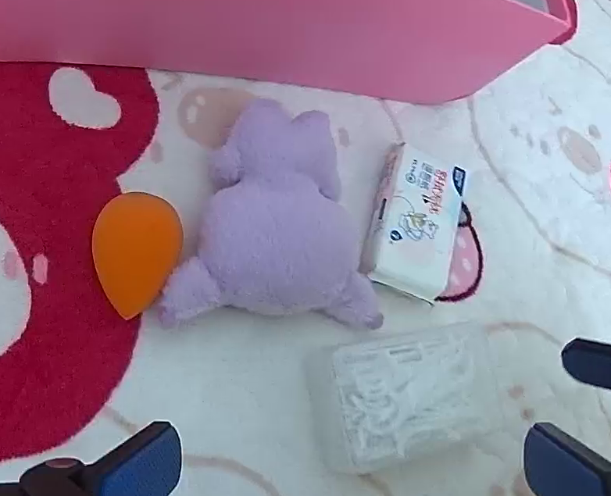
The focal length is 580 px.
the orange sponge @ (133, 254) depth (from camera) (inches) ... 9
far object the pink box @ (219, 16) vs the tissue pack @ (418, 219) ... tissue pack
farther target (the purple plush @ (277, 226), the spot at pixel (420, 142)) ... spot at pixel (420, 142)
